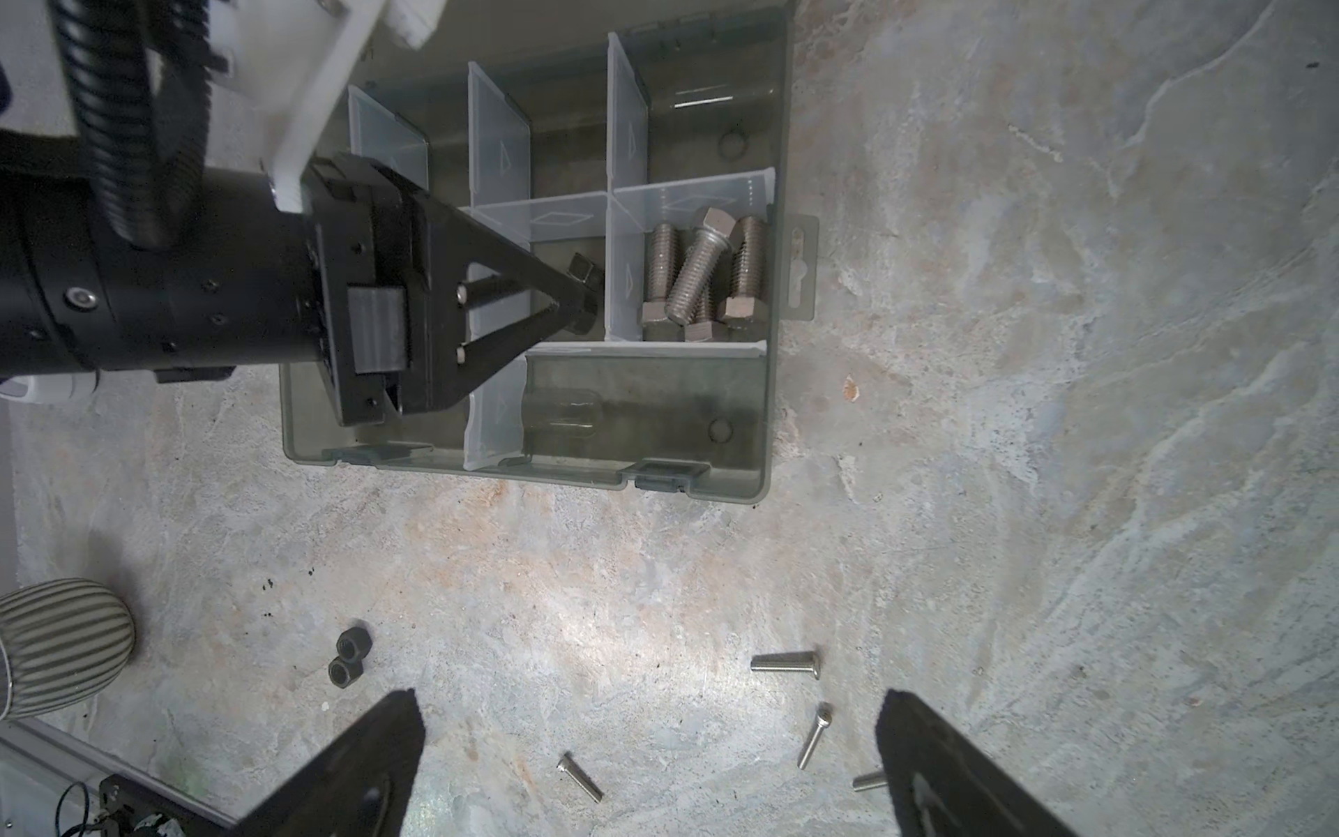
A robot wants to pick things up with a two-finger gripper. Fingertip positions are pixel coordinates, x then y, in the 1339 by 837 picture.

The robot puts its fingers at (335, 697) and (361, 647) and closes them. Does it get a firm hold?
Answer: No

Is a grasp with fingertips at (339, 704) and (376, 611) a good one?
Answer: Yes

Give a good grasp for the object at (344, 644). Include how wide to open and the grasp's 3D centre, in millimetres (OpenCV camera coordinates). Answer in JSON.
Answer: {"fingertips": [[342, 701], [363, 608]], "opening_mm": 80, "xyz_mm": [-224, 146, 359]}

